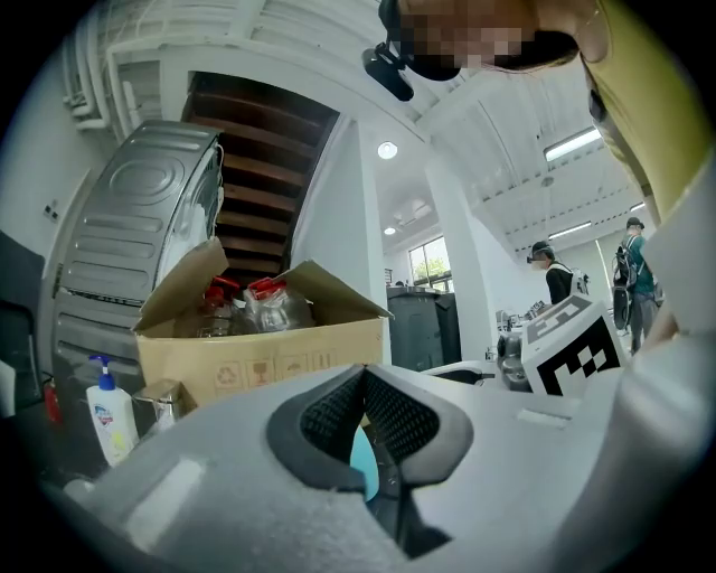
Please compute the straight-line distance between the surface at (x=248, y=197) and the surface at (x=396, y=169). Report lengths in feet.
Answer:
11.8 feet
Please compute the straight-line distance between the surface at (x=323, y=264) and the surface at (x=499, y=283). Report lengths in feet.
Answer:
19.1 feet
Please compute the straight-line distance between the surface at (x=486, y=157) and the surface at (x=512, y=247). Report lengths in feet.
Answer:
12.8 feet
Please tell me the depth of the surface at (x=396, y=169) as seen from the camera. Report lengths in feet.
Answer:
11.9 feet
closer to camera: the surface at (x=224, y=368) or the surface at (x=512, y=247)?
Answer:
the surface at (x=224, y=368)
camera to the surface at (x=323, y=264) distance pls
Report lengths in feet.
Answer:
4.0 feet
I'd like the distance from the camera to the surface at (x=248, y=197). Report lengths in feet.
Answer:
4.3 feet
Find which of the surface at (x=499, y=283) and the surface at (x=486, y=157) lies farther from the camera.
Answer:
the surface at (x=499, y=283)
